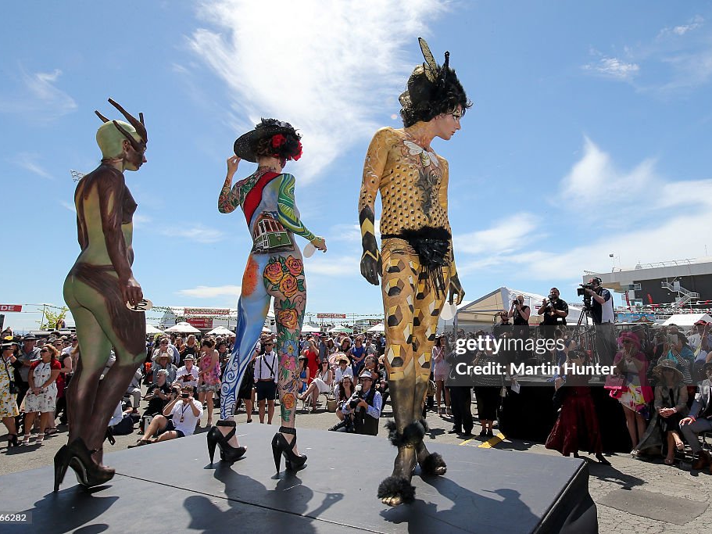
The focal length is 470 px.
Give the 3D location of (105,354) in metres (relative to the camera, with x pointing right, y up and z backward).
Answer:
(-1.38, -0.48, -2.62)

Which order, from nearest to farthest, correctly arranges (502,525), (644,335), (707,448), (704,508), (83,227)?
(502,525), (83,227), (704,508), (707,448), (644,335)

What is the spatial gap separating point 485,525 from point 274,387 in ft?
26.1

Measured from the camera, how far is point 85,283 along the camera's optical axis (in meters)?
2.54

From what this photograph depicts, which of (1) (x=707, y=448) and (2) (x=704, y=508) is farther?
(1) (x=707, y=448)

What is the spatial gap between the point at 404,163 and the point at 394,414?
151 centimetres

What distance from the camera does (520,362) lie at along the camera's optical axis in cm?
848

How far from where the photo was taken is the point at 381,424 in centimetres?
971

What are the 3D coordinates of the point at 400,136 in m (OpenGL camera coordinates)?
(0.28, 0.82, -2.93)

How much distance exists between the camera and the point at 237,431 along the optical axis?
4160 millimetres

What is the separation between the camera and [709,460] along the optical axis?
617 centimetres

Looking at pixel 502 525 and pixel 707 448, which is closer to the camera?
pixel 502 525

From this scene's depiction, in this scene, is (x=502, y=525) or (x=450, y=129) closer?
(x=502, y=525)

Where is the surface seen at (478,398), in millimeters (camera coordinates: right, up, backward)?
(2307, -2464, -8766)

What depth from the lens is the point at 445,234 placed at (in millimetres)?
2907

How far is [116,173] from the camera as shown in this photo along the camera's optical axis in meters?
2.69

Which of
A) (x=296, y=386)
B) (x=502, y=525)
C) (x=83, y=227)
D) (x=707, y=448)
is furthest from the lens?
(x=707, y=448)

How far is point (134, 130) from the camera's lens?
2843mm

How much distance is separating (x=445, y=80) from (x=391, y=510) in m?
2.53

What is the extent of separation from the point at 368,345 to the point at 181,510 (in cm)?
1585

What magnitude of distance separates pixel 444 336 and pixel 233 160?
29.2 feet

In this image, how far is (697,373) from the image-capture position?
7324mm

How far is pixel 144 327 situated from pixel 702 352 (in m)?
11.3
